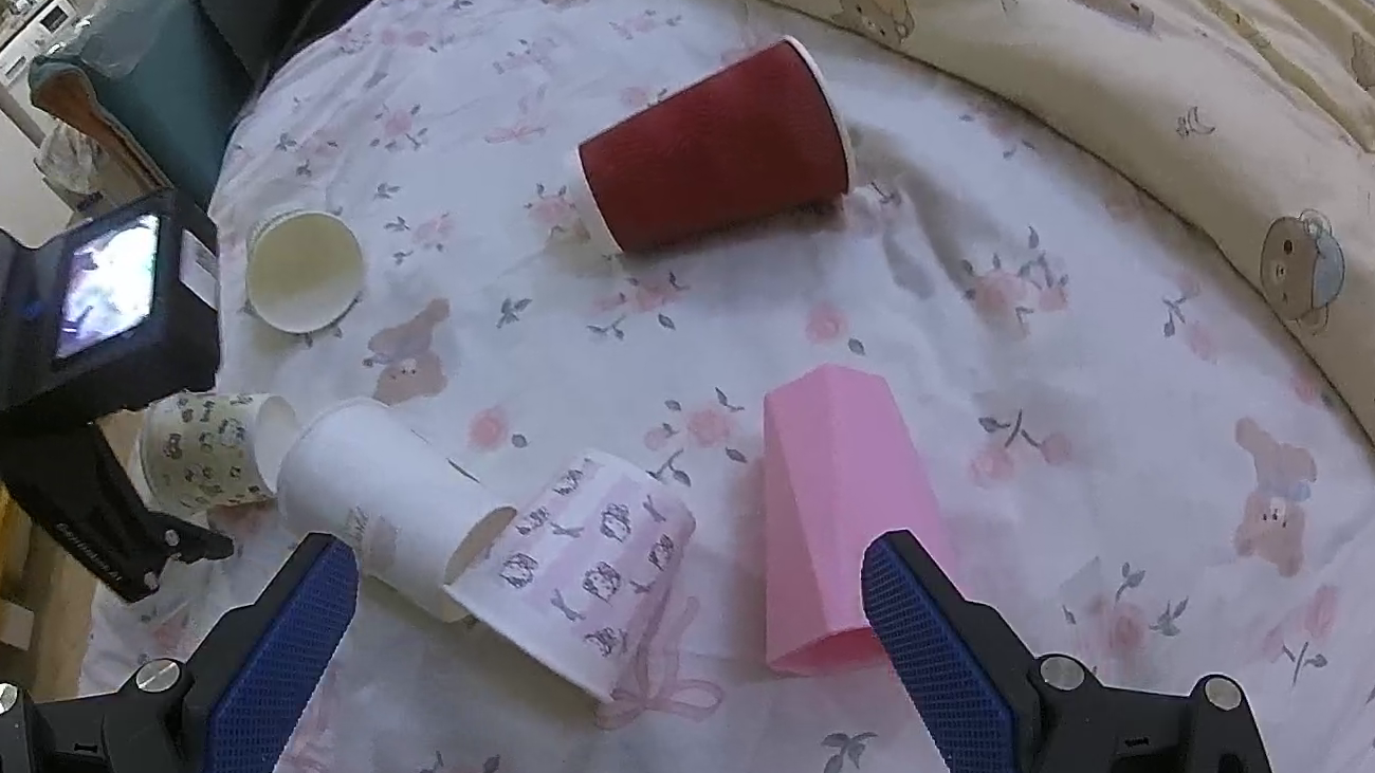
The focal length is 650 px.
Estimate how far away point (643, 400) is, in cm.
28.9
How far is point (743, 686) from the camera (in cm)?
21.0
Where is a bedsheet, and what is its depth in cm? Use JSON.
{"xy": [1154, 482], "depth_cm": 18.6}
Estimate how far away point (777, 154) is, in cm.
28.2
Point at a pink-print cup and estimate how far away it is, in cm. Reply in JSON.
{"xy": [572, 582], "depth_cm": 19.4}
